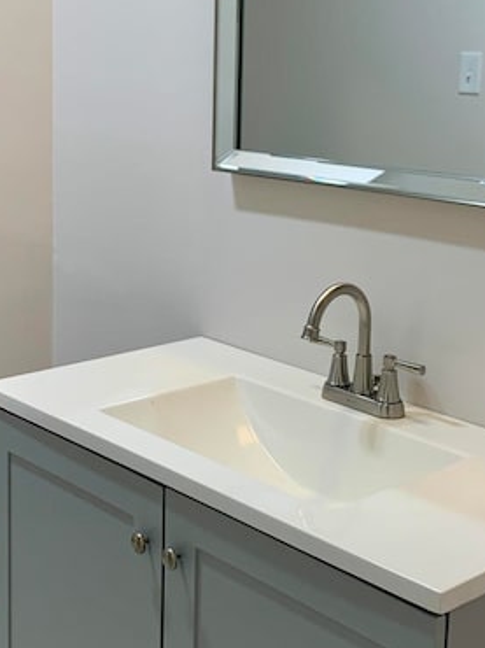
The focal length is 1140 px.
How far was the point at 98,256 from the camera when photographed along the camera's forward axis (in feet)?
8.33

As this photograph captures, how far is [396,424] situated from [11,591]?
732mm

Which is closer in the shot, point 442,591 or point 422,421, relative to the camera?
point 442,591

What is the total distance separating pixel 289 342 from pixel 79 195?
70cm

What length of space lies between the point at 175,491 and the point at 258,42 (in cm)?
87

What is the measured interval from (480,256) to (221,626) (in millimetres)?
681

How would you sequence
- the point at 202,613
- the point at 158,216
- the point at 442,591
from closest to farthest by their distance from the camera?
1. the point at 442,591
2. the point at 202,613
3. the point at 158,216

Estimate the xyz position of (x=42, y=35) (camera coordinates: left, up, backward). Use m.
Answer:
(0.46, 0.66, -2.54)

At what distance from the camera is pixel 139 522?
67.4 inches

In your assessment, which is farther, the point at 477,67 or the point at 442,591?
the point at 477,67

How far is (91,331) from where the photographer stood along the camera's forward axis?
260 cm

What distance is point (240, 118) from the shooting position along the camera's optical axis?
2118 mm

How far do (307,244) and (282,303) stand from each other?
0.14 meters

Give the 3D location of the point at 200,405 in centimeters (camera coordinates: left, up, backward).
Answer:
(7, -14, -199)

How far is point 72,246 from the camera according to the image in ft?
8.57

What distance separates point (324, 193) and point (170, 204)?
44 cm

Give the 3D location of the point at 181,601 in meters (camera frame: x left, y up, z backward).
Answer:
(0.09, -0.39, -1.66)

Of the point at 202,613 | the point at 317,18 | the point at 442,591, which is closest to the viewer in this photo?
the point at 442,591

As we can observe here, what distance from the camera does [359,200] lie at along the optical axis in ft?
6.42

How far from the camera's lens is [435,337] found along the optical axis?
188 centimetres

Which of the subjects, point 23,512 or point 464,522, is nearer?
point 464,522

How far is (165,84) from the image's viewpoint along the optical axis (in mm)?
2297

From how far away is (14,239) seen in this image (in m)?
2.59
